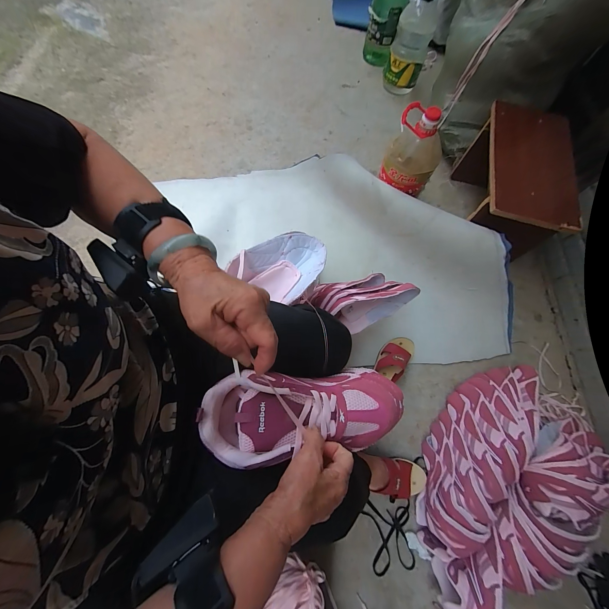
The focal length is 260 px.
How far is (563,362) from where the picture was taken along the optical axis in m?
0.822

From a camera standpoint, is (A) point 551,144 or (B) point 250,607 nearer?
(B) point 250,607

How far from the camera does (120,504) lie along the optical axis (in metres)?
0.240

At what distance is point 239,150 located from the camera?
1054 millimetres

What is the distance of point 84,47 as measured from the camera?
3.972 feet

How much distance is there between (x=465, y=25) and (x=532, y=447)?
133.6 cm

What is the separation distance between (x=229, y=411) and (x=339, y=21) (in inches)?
78.32

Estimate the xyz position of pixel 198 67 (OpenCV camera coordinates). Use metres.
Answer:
(-0.517, -1.150, 1.242)

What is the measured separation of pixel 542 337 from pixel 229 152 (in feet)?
4.375

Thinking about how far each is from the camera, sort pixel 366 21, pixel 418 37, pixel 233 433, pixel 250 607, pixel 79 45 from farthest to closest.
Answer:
pixel 366 21 → pixel 79 45 → pixel 418 37 → pixel 233 433 → pixel 250 607

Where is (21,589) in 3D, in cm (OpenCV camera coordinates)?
(-17.3, 17.4, 15.6)

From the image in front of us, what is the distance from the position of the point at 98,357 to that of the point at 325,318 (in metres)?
0.282

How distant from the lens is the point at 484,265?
76.9 cm

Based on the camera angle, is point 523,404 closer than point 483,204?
Yes

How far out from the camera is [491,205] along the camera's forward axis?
2.272ft

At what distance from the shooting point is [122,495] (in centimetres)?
24.1

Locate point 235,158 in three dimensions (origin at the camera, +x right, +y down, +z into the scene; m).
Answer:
(-0.283, -0.603, 1.055)

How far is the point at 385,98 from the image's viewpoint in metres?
1.197

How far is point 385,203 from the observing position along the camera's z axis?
81.0 centimetres

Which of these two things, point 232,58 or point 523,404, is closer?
point 523,404

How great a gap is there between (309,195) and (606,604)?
133.0 centimetres

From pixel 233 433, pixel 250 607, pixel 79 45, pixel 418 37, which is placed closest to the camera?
pixel 250 607

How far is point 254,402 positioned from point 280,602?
16.86 inches
